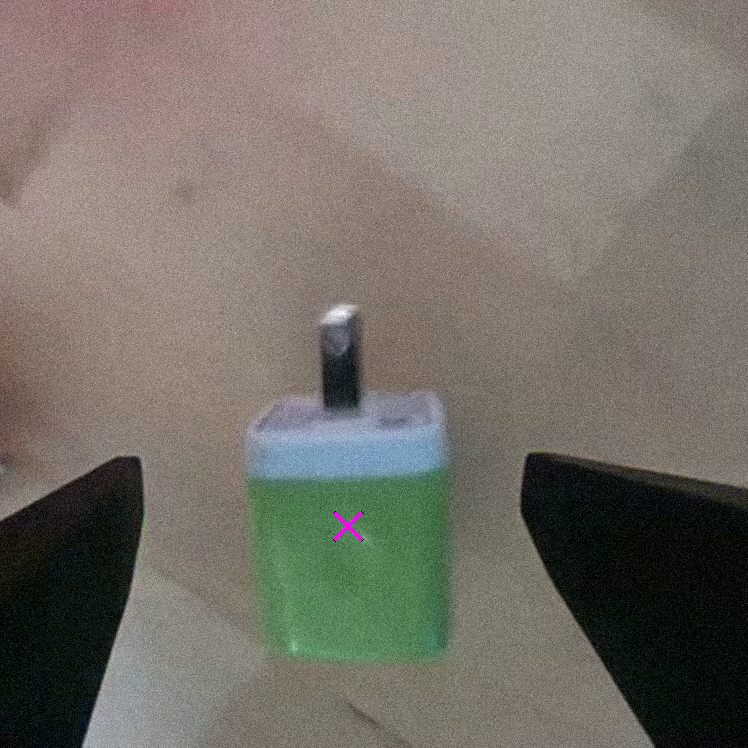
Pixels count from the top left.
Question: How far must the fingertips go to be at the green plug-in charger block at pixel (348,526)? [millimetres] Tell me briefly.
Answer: I'd put it at 7 mm.

